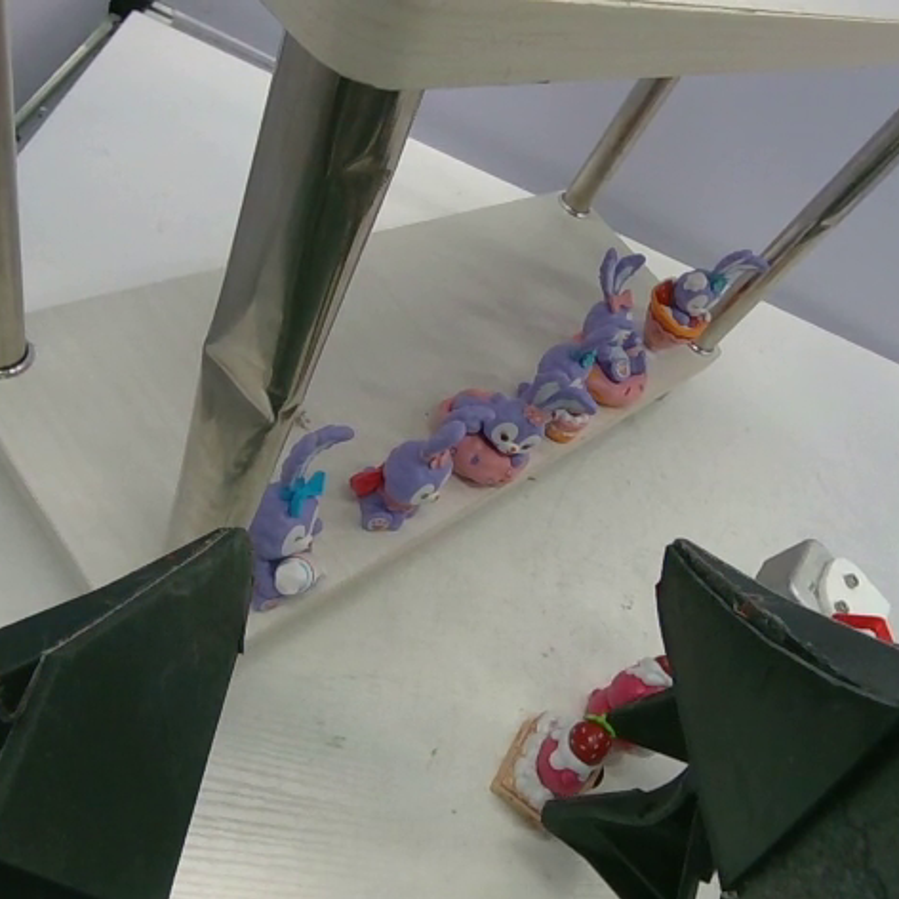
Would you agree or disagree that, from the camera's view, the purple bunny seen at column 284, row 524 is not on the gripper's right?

agree

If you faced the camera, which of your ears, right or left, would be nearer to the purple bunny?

right

